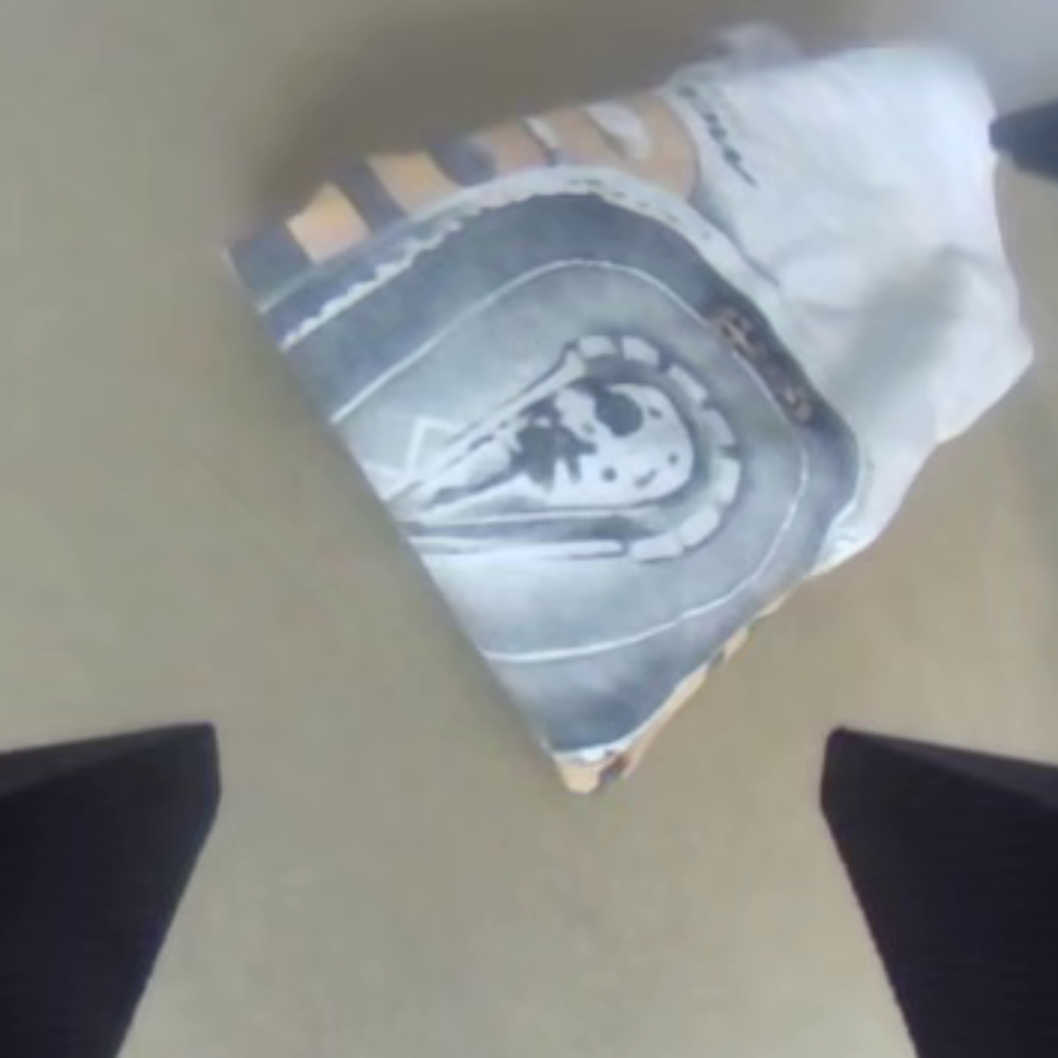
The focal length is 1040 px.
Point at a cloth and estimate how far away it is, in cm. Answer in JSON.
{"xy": [642, 313], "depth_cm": 27.1}
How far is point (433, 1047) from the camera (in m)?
0.23
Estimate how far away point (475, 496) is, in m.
0.25
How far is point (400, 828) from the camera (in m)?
0.25
